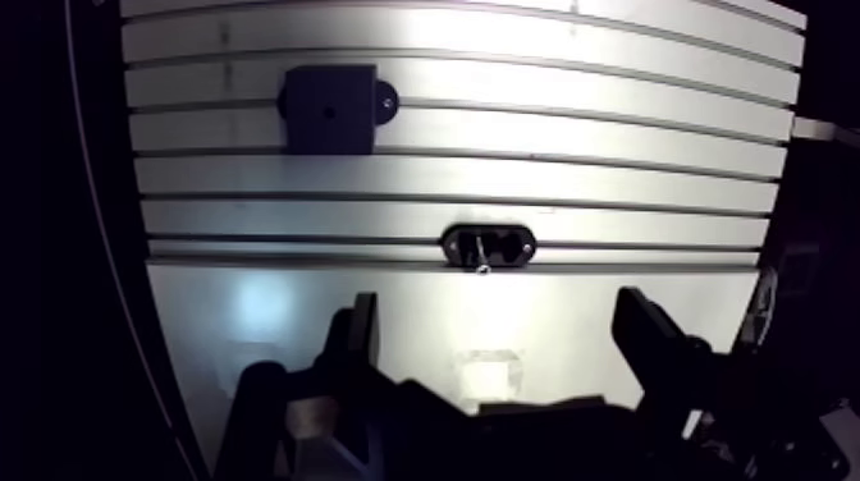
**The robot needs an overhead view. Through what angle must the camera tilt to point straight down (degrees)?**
24 degrees

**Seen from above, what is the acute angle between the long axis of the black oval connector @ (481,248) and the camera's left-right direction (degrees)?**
1 degree

